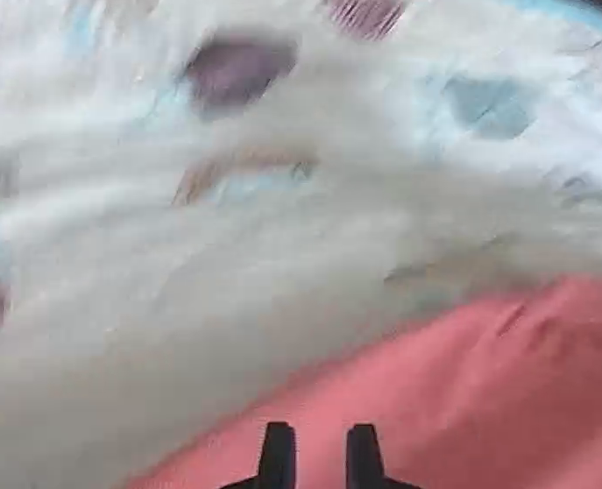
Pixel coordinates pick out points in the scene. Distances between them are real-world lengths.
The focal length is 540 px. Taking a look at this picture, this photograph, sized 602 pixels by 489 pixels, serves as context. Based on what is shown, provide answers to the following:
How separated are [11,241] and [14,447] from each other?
0.422ft

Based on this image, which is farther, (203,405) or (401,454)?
(203,405)

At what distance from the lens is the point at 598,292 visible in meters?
0.279

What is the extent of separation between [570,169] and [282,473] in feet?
1.723

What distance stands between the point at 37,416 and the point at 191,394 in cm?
7.8

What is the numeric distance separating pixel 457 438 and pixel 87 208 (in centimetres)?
25.1

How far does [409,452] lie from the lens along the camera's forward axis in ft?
0.647

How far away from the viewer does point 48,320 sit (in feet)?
0.833

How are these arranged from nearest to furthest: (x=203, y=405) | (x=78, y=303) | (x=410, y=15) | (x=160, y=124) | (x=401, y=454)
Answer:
1. (x=401, y=454)
2. (x=203, y=405)
3. (x=78, y=303)
4. (x=160, y=124)
5. (x=410, y=15)

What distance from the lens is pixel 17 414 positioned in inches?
8.78

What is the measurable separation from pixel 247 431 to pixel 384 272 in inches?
5.14

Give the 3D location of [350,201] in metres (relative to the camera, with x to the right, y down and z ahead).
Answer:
(0.032, -0.029, 0.351)

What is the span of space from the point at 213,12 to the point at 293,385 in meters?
0.395

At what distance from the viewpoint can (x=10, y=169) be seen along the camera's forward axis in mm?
358

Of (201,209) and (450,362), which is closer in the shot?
(450,362)

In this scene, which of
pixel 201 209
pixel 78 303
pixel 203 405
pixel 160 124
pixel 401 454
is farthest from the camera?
pixel 160 124

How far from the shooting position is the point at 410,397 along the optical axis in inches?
8.18

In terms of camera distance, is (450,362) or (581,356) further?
(581,356)

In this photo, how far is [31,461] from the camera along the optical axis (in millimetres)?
208

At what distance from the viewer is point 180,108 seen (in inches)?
17.31

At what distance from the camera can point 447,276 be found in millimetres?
287

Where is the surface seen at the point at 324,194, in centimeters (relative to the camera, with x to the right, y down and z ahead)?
(1.6, -3.4, 36.0)

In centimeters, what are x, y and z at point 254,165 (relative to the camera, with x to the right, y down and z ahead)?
(-3.5, -6.0, 40.1)
